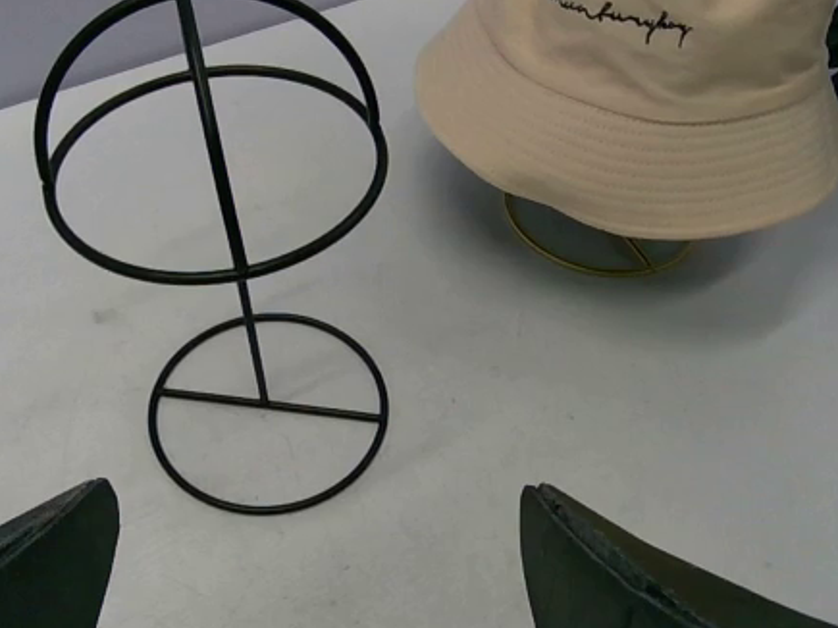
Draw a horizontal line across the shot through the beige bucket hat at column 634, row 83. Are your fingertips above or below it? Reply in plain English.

The fingertips appear below the beige bucket hat at column 634, row 83 in the shot.

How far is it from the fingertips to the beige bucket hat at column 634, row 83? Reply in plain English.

Something like 13.4 in.

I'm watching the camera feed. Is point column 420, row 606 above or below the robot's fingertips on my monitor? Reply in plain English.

Point column 420, row 606 appears below the robot's fingertips in the picture.

